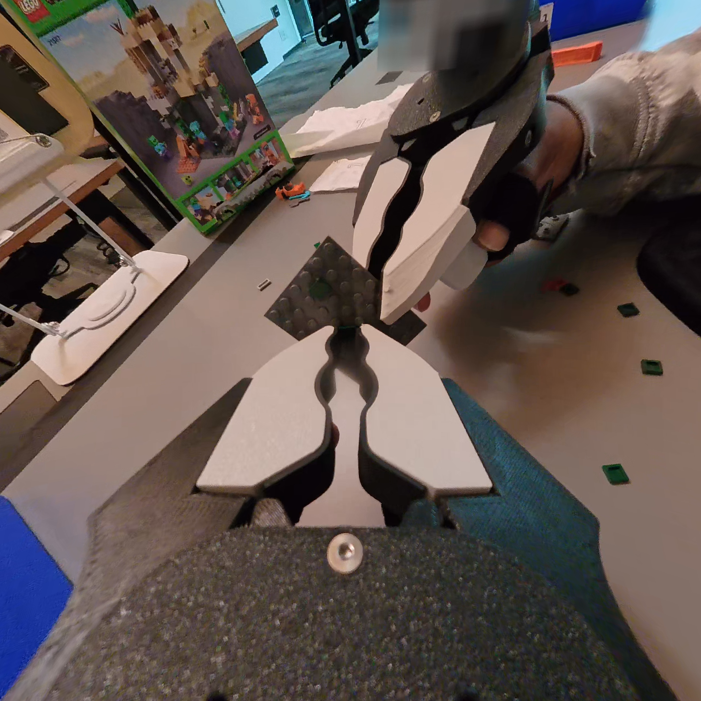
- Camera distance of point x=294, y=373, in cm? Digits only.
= 9.6
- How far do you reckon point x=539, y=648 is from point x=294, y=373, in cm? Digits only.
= 7.8
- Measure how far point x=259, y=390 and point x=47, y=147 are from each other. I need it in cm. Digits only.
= 43.4
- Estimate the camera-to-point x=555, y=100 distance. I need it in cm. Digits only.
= 16.8
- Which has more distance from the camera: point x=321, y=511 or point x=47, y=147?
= point x=47, y=147
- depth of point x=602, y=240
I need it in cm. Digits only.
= 22.6
